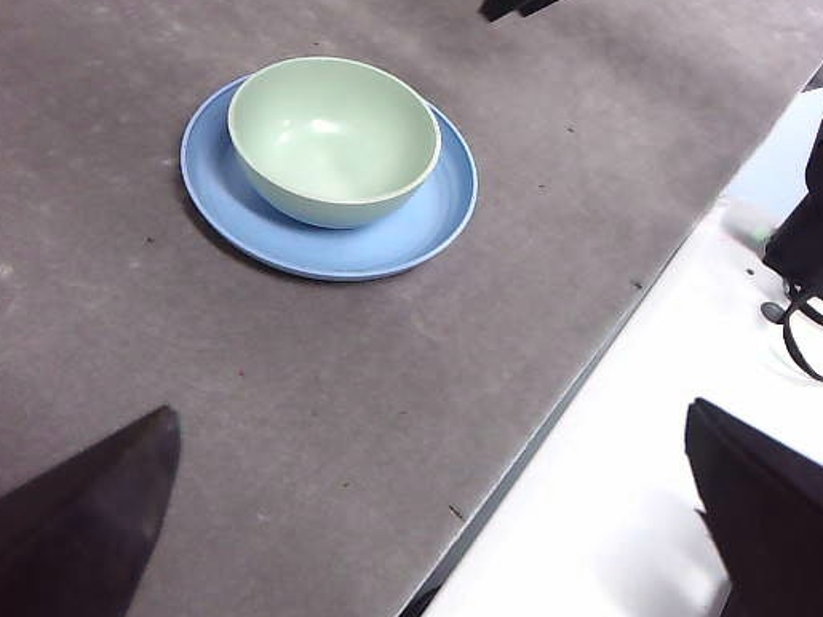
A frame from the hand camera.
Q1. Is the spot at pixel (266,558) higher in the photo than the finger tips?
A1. No.

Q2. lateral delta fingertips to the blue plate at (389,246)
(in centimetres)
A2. 3.2 centimetres left.

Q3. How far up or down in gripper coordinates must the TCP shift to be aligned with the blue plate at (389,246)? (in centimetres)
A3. 9.6 centimetres down.

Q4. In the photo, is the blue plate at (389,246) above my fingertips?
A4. Yes.

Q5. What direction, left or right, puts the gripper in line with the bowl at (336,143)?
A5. Left.

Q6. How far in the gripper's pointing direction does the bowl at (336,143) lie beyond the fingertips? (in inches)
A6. Approx. 16.5 inches.

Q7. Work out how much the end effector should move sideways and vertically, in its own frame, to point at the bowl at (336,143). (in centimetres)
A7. 7.4 centimetres left, then 4.2 centimetres down.

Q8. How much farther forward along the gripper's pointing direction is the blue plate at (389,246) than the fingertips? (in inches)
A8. Approx. 13.6 inches.

